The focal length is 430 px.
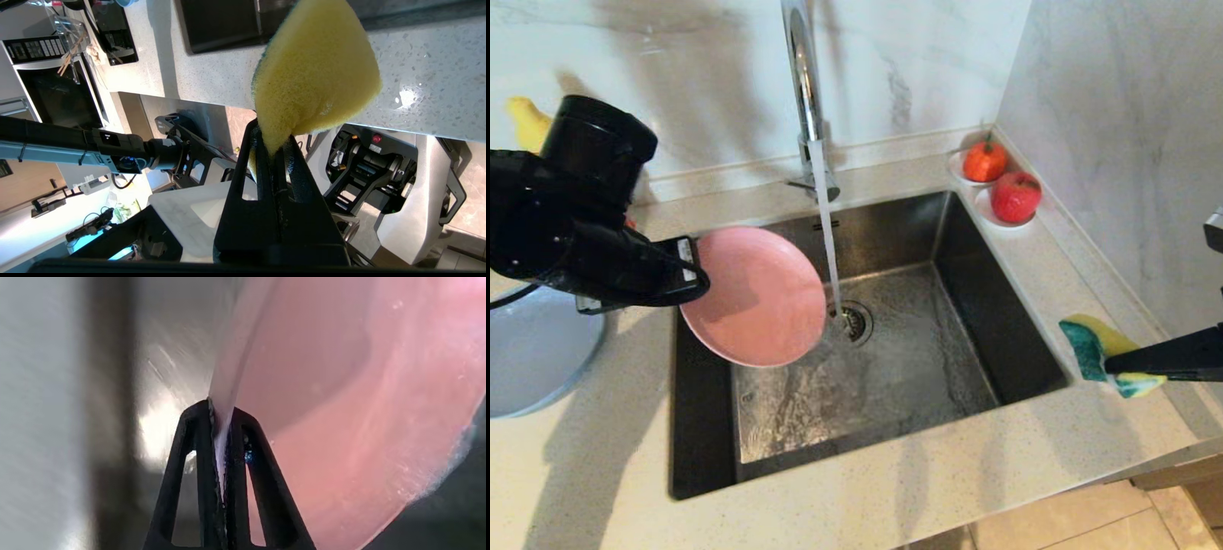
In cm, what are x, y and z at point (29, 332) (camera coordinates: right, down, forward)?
(-11.2, -4.4, 21.4)

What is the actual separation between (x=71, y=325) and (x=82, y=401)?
0.135 feet

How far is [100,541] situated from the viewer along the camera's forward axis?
25.4 centimetres

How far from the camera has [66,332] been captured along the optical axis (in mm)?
220

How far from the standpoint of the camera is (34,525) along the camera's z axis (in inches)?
9.45

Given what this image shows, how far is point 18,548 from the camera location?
0.240 metres

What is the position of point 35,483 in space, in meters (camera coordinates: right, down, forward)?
(-0.121, 0.041, 0.235)

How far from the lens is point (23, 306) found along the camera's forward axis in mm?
211

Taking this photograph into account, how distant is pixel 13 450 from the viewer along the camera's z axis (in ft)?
0.747

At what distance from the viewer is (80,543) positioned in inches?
9.80

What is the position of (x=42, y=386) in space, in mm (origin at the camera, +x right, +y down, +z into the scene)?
(-109, -15, 222)

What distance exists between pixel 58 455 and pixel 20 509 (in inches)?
1.64

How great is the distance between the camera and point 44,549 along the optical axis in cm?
24.4

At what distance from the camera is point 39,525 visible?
0.790ft

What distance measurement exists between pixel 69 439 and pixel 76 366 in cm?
4.2
